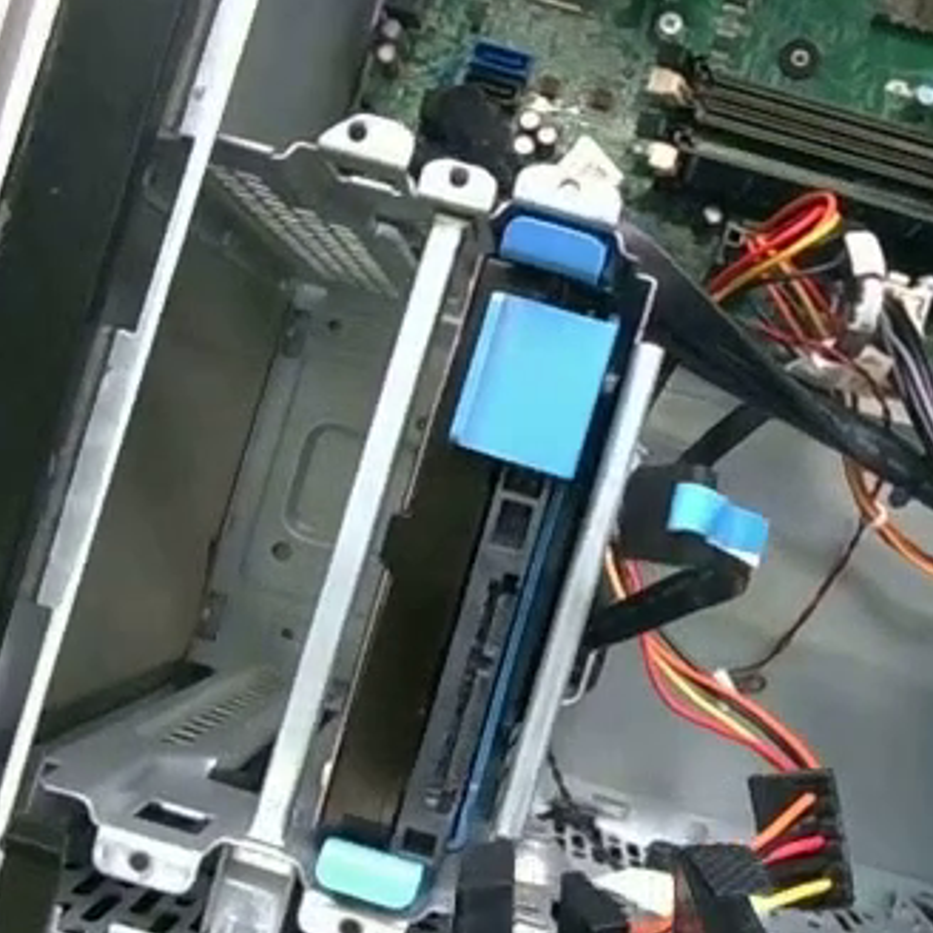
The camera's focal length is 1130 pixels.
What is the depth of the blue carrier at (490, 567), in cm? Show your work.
True size ~ 3.1 cm
Edge pixels: (385, 535), (559, 589)
Size in the image = sqrt((559 - 385)**2 + (589 - 535)**2) = 182 px
Distance from the camera = focal length * true size / size in the image = 1130 * 3.1 / 182 = 19.2 cm
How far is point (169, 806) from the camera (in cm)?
20.0
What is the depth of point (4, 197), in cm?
16.9
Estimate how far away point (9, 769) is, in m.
0.173
